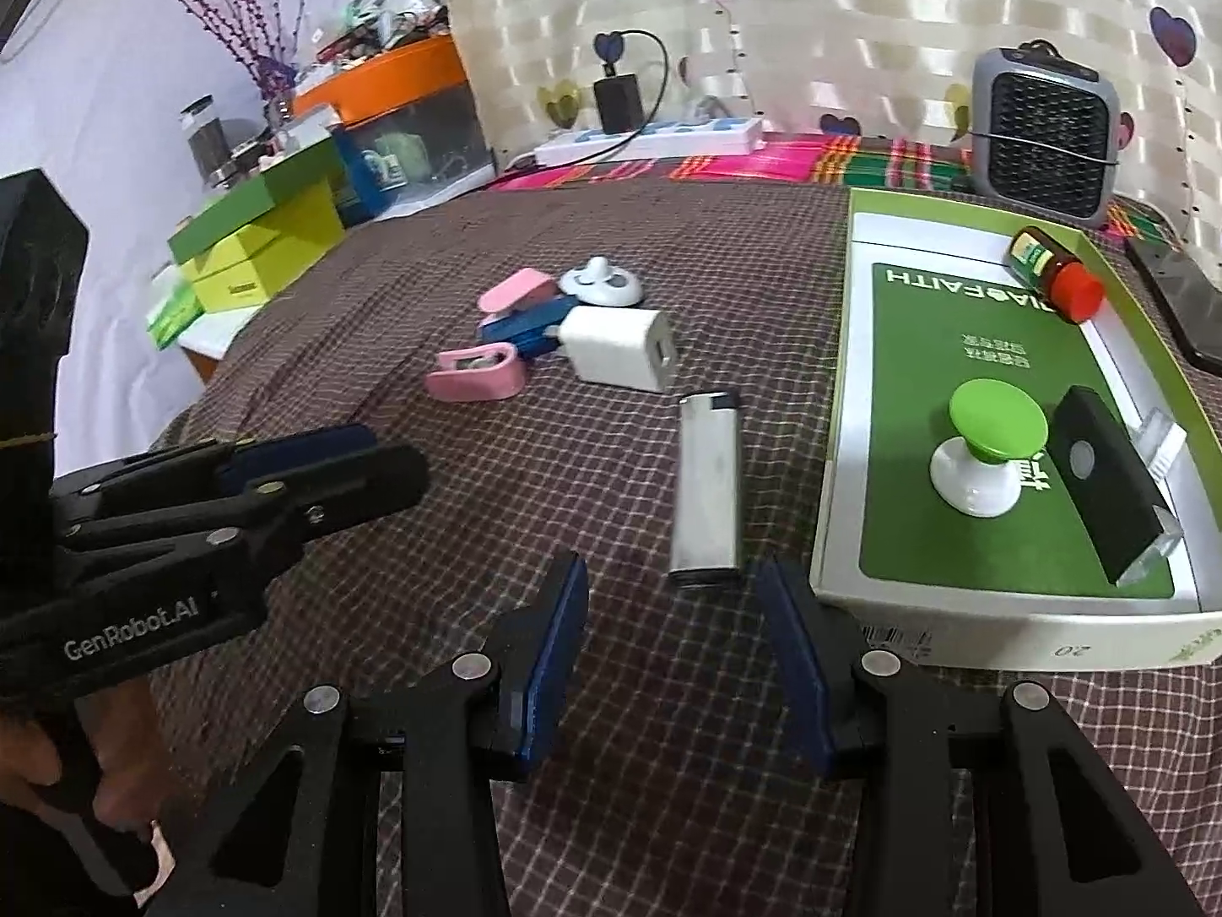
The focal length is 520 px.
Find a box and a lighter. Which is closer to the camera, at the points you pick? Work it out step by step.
Box: at (1047, 632), depth ≈ 9.7 cm
Lighter: at (706, 480), depth ≈ 16.3 cm
Depths: 9.7 < 16.3
Closer to the camera: box
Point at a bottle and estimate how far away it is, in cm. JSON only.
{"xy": [1054, 272], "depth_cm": 18.5}
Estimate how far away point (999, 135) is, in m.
0.265
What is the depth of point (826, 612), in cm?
9.2
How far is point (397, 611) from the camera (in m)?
0.150
